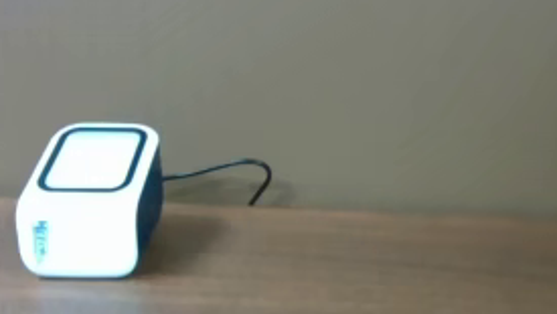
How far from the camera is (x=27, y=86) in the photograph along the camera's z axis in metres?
0.66

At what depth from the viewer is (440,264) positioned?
0.52 m

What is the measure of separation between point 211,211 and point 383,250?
177 mm

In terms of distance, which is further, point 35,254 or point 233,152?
point 233,152

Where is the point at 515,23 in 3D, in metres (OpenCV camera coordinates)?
(0.206, -0.117, 0.560)

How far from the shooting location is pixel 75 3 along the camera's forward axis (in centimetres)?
62.7

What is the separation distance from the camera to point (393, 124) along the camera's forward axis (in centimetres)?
60.8

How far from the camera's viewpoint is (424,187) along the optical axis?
2.044 ft

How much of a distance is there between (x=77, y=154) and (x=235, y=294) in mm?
176

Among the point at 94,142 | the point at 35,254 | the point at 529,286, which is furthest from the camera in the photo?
the point at 94,142

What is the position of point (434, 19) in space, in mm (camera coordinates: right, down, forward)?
(137, -119, 572)

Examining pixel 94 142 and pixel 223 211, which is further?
pixel 223 211

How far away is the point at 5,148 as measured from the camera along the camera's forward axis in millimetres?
687

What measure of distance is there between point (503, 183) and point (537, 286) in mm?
147

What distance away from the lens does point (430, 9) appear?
57.0 centimetres

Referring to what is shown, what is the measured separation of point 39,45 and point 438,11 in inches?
14.13

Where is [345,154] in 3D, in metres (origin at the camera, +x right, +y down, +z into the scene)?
(0.065, -0.001, 0.627)

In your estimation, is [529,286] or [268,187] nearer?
[529,286]

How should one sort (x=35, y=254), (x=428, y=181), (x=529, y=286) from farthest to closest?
1. (x=428, y=181)
2. (x=35, y=254)
3. (x=529, y=286)

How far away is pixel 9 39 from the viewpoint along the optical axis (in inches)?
25.54

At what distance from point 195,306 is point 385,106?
254mm

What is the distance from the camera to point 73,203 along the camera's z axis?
513 mm

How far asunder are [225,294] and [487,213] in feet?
0.91
